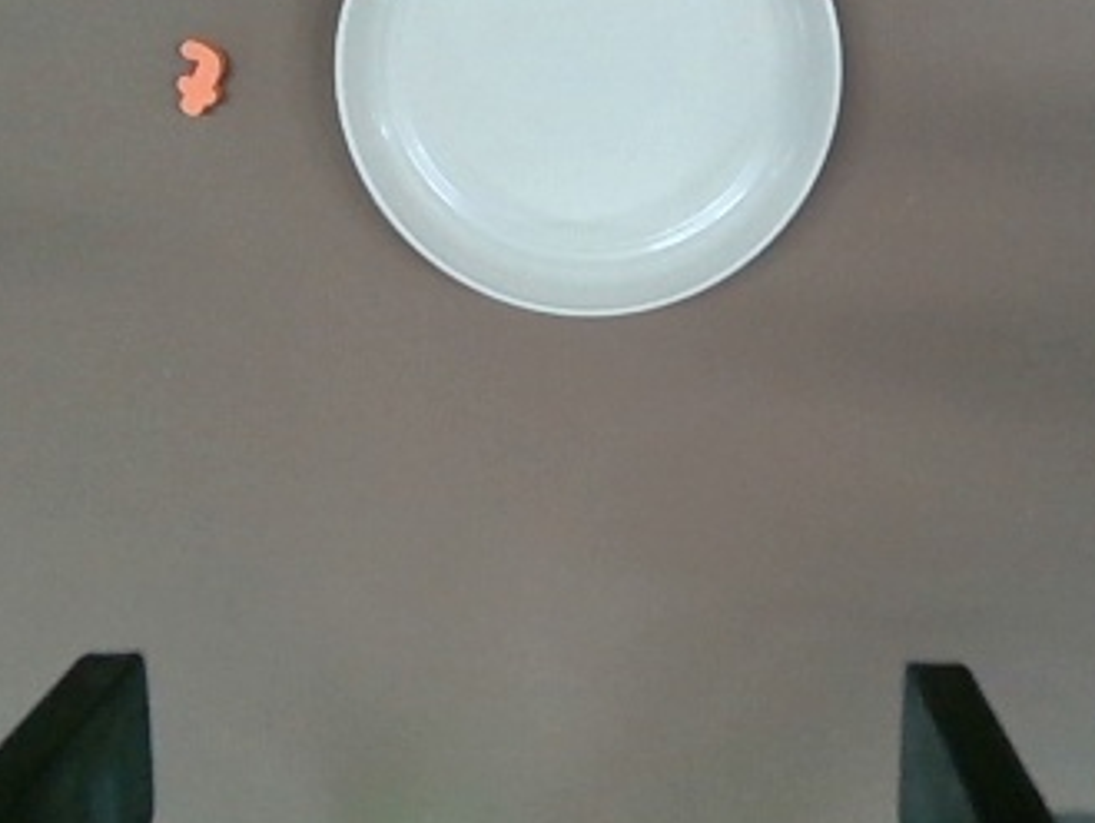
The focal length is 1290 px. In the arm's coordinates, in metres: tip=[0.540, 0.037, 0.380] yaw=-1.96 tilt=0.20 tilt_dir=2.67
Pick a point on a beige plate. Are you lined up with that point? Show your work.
Beige plate: pixel (592, 71)
Spot straight below the gripper: (600, 83)
Offset right in the image ≈ -0.003 m
Offset up in the image ≈ 0.005 m
Image right, in the arm's axes = (cos(yaw), sin(yaw)) = (cos(-1.96), sin(-1.96)) = (-0.379, -0.925)
Image up, in the arm's axes = (-sin(yaw), cos(yaw)) = (0.925, -0.379)
Move = offset right * image right + offset up * image up = -0.003 * (-0.379, -0.925) + 0.005 * (0.925, -0.379) = (0.006, 0.001) m
Goal = tip + move = (0.540, 0.037) + (0.006, 0.001) = (0.546, 0.038) m
Length of the move = sqrt(0.006^2 + 0.001^2) = 0.006 m
Lined up (within 0.02 m)? 0.006 < 0.02, so yes
